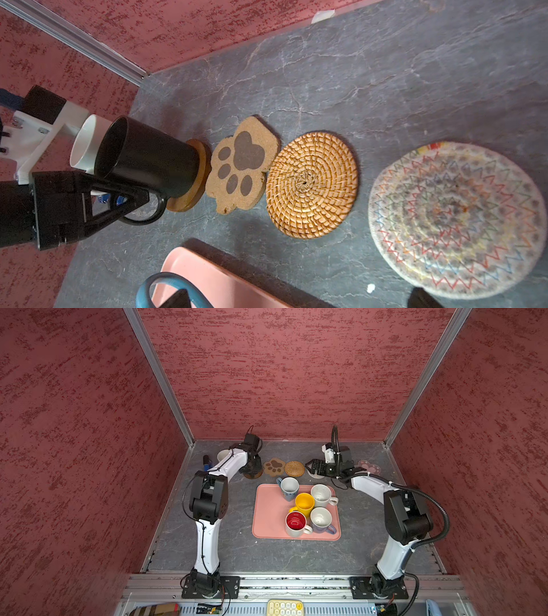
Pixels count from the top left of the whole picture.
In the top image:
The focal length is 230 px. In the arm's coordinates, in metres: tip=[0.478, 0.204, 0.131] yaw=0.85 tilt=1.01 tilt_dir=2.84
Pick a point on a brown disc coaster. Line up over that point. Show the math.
Brown disc coaster: at (200, 184)
Going straight down, the gripper lands at: (370, 291)
Error right in the picture ≈ -0.219 m
Error up in the picture ≈ 0.127 m
Picture right, in the arm's axes = (cos(yaw), sin(yaw)) = (cos(0.85), sin(0.85)) = (0.660, 0.751)
Picture up, in the arm's axes = (-sin(yaw), cos(yaw)) = (-0.751, 0.660)
Move = error right × picture right + error up × picture up = -0.219 × (0.660, 0.751) + 0.127 × (-0.751, 0.660) = (-0.240, -0.081) m
New position = tip + move = (0.478, 0.204) + (-0.240, -0.081) = (0.238, 0.123) m
Distance to move = √((-0.240)² + (-0.081)²) = 0.253 m
Lined up to begin with (within 0.02 m)? 0.253 ≥ 0.02, so no
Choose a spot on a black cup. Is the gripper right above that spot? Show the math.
Black cup: at (150, 159)
Going straight down, the gripper lands at: (370, 291)
Error right in the picture ≈ -0.227 m
Error up in the picture ≈ 0.139 m
Picture right, in the arm's axes = (cos(yaw), sin(yaw)) = (cos(0.85), sin(0.85)) = (0.660, 0.751)
Picture up, in the arm's axes = (-sin(yaw), cos(yaw)) = (-0.751, 0.660)
Move = error right × picture right + error up × picture up = -0.227 × (0.660, 0.751) + 0.139 × (-0.751, 0.660) = (-0.254, -0.079) m
New position = tip + move = (0.478, 0.204) + (-0.254, -0.079) = (0.224, 0.125) m
Distance to move = √((-0.254)² + (-0.079)²) = 0.266 m
Lined up (within 0.02 m)? 0.266 ≥ 0.02, so no
